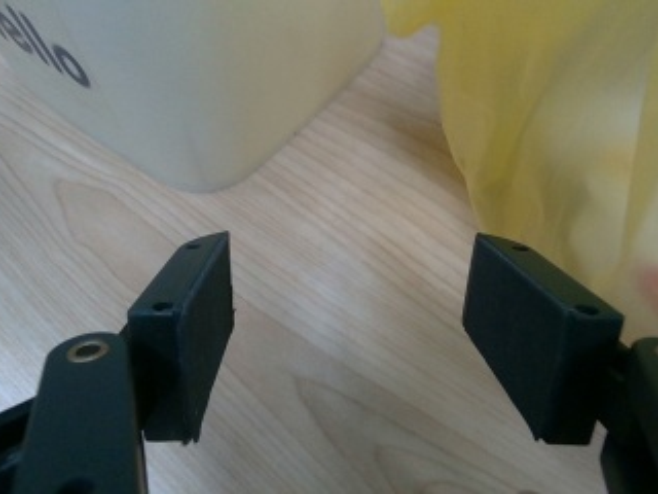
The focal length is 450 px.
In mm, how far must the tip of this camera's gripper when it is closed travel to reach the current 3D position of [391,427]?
54

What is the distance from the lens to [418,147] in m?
0.193

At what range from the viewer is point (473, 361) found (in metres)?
0.146

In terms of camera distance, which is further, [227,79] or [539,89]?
[227,79]

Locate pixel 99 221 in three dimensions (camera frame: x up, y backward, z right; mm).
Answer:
(10, -169, -89)

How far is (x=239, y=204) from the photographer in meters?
0.175

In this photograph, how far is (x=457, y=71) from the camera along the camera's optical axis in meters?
0.138

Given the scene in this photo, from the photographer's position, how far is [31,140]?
18.9 cm

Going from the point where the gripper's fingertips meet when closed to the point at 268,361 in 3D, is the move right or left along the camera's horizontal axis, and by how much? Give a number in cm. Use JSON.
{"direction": "left", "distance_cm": 2.2}

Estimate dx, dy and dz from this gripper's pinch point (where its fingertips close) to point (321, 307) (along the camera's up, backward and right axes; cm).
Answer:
(-1.4, -4.0, -0.5)

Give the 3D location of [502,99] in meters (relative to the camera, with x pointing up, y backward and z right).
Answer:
(0.041, -0.127, 0.048)

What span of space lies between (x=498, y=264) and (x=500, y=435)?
72 mm

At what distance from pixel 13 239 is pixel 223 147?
0.290 ft

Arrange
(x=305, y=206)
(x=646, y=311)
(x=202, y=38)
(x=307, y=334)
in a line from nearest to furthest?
1. (x=646, y=311)
2. (x=202, y=38)
3. (x=307, y=334)
4. (x=305, y=206)

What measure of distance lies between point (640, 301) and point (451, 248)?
0.072 m

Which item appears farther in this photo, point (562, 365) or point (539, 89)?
point (539, 89)

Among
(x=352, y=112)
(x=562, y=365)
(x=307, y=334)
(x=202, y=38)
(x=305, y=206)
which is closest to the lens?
(x=562, y=365)

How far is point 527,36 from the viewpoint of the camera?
114 mm

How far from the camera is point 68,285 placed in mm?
154

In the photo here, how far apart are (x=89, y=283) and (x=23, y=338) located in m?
0.027

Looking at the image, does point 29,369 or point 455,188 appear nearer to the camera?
point 29,369

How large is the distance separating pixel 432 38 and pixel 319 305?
0.530 feet

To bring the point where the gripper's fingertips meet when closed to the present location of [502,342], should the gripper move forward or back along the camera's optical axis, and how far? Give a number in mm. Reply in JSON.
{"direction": "back", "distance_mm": 27}

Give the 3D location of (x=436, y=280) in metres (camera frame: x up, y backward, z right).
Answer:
(-0.012, -0.160, 0.038)

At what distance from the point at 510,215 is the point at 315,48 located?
0.096 meters

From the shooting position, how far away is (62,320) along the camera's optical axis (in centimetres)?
14.7

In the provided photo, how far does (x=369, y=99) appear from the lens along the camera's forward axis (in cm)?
20.8
